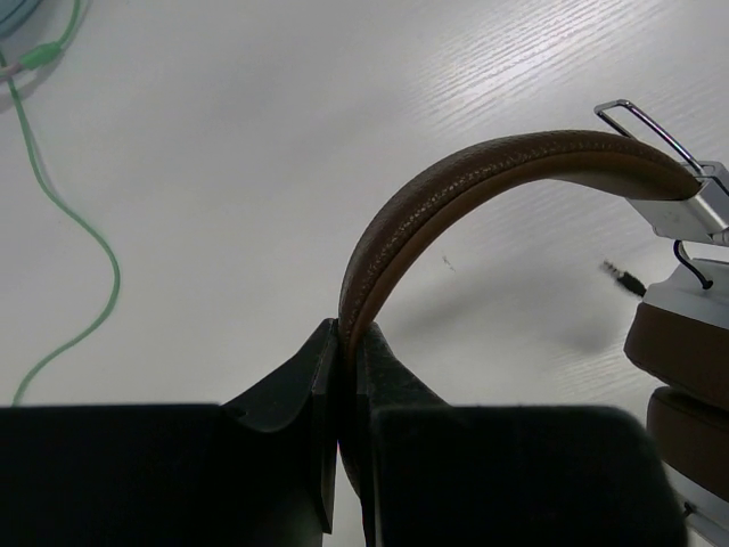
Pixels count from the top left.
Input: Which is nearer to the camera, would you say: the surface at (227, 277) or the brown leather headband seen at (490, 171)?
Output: The brown leather headband seen at (490, 171)
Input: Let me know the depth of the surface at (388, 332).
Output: 32 cm
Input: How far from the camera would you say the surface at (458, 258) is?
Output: 30 cm
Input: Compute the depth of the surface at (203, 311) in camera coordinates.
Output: 35 cm
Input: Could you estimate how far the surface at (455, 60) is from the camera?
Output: 29 cm
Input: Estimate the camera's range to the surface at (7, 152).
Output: 37 cm
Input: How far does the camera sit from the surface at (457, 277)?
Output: 31 cm
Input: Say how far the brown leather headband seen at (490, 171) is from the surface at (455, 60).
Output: 21 cm
